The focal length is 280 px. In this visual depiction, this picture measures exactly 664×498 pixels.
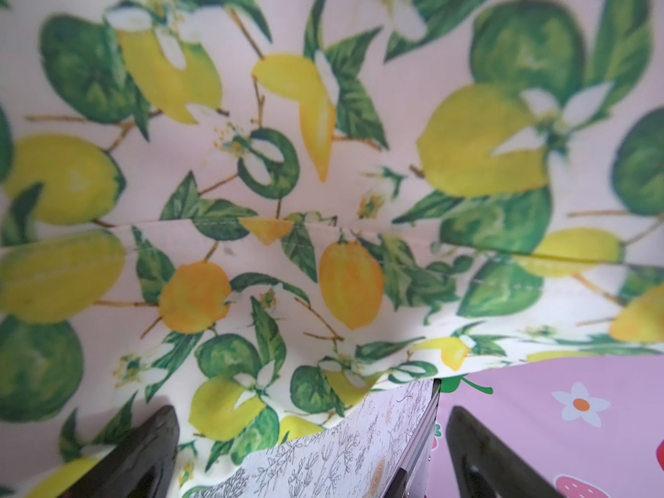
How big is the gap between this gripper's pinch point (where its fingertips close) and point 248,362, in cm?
2.9

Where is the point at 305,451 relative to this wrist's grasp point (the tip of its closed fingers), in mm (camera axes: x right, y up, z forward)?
(-11, -67, 82)

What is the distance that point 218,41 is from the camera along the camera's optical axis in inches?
2.77

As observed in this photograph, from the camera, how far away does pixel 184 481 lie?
95mm

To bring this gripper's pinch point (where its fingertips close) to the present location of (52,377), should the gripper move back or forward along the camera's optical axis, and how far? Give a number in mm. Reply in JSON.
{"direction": "back", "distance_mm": 31}

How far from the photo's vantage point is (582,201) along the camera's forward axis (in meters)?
0.06

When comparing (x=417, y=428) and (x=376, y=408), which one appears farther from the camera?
(x=417, y=428)

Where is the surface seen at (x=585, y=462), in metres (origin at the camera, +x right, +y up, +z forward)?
(0.397, -0.313, 0.450)

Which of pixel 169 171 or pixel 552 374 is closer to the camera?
pixel 169 171

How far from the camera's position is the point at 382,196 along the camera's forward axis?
2.95 inches

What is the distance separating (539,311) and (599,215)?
0.02 metres

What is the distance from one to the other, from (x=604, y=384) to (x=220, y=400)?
0.57 metres

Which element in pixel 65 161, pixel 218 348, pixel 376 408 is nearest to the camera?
pixel 65 161

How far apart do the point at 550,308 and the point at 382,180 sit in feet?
0.17

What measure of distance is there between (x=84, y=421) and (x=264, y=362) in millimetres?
52

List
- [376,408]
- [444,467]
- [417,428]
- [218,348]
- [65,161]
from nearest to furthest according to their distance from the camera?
[65,161] < [218,348] < [376,408] < [417,428] < [444,467]

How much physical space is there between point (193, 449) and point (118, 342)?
5.0cm

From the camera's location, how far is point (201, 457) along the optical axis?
3.81 inches

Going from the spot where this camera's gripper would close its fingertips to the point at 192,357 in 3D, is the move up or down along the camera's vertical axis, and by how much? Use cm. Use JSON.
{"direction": "up", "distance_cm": 2.2}

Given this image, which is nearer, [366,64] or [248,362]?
[366,64]

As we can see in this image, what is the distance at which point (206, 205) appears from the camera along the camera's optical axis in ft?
0.27

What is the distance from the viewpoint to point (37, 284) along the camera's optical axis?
0.06 m

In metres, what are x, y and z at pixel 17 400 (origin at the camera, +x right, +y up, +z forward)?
(-0.070, -0.031, 0.055)

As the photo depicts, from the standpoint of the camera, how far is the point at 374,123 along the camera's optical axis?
2.75 inches

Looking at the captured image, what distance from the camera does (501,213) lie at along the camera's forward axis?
0.217 feet

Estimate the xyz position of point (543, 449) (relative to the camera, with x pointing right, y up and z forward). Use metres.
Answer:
(0.357, -0.317, 0.481)

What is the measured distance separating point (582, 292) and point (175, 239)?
10.7cm
